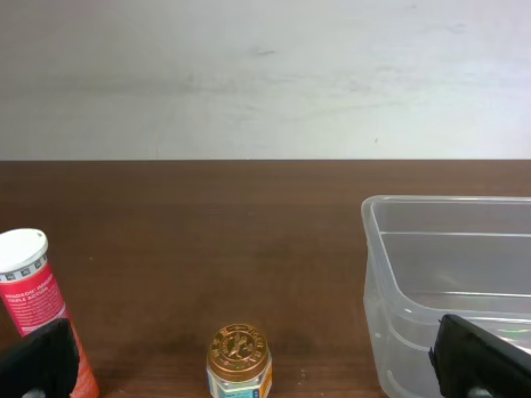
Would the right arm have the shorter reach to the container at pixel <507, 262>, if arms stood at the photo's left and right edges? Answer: yes
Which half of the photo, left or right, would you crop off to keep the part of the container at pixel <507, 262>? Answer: left
